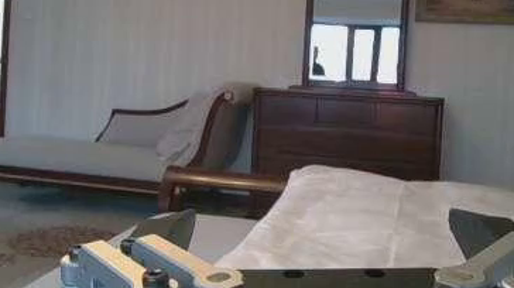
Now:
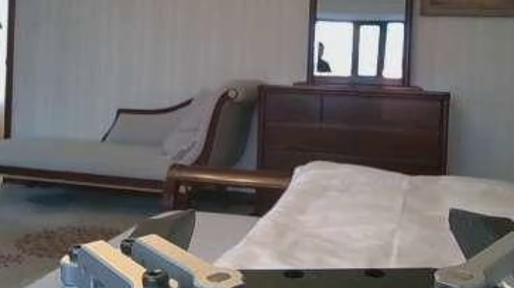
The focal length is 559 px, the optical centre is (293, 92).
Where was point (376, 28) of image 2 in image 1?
[371, 33]
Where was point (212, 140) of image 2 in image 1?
[207, 142]
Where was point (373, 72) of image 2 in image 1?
[367, 77]
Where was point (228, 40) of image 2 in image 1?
[224, 42]
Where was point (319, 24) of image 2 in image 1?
[315, 28]
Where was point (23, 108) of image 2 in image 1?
[17, 106]
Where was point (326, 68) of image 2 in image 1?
[321, 72]
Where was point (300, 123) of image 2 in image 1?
[294, 126]
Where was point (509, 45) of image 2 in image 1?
[502, 52]
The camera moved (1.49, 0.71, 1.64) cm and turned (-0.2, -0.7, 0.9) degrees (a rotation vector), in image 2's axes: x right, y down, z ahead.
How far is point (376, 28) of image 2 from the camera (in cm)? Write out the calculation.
In image 1: (371, 33)
Lens distortion: small
Corrected for the turn = (371, 33) rotated by (0.2, 0.7, -0.9) degrees = (377, 30)
Parallax in y = 30 - 28 = 2 px, too small to triangulate
Depth by eye ≈ 373.4 cm
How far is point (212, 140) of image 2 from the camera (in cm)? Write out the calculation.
In image 1: (207, 142)
Lens distortion: small
Corrected for the turn = (207, 142) rotated by (0.2, 0.7, -0.9) degrees = (215, 141)
Parallax in x = 215 - 212 = 3 px, too small to triangulate
Depth by eye ≈ 324.0 cm
